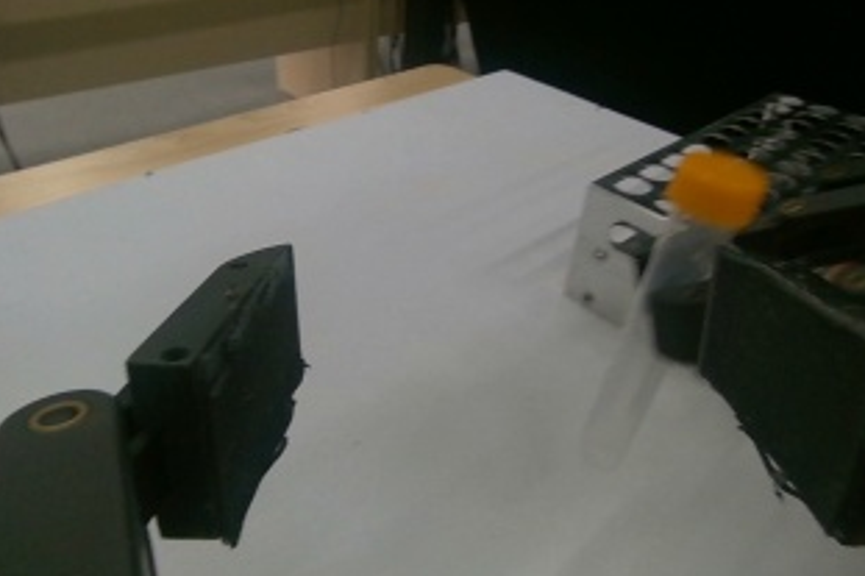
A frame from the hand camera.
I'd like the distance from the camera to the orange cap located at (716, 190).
0.14 metres

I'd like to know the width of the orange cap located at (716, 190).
0.02 metres

